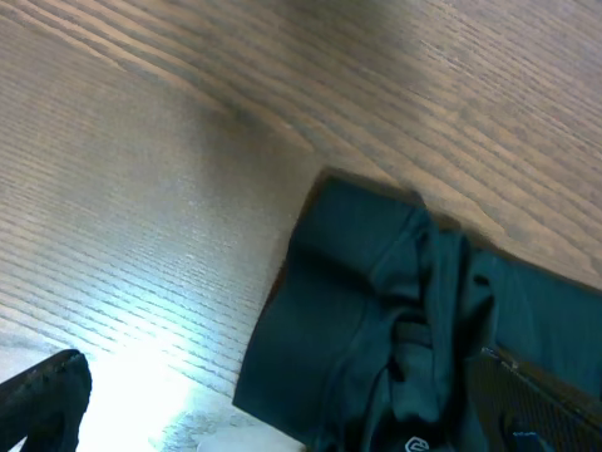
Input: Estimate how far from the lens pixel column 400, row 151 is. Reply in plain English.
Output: The range from the camera to pixel column 400, row 151 is 297 millimeters.
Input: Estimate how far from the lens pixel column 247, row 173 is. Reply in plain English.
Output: The range from the camera to pixel column 247, row 173 is 274 millimeters.
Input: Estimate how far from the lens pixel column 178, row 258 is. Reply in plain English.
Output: The range from the camera to pixel column 178, row 258 is 266 millimeters.
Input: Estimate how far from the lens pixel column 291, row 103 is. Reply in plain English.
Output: The range from the camera to pixel column 291, row 103 is 279 millimeters.
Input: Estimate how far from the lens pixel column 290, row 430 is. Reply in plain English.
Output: The range from the camera to pixel column 290, row 430 is 278 millimeters.
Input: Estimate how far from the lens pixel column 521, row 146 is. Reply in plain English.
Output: The range from the camera to pixel column 521, row 146 is 317 millimeters.
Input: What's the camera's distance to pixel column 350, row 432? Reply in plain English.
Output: Pixel column 350, row 432 sits 285 millimeters from the camera.
